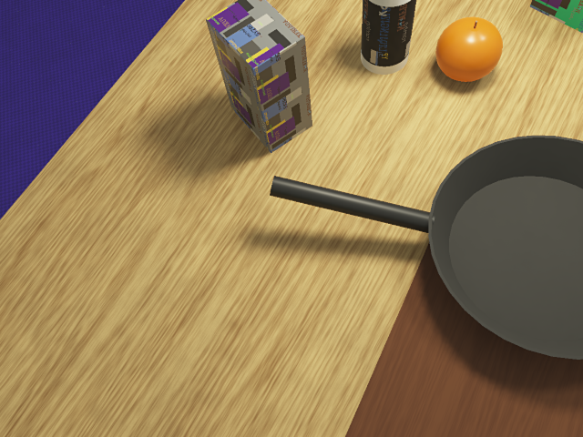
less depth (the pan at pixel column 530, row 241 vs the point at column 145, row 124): The pan at pixel column 530, row 241.
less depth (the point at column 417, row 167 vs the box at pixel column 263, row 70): The box at pixel column 263, row 70.
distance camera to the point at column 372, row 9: 63.8 centimetres.
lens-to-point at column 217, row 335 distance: 58.8 centimetres.
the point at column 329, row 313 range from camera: 58.9 centimetres.
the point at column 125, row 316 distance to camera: 60.6 centimetres.
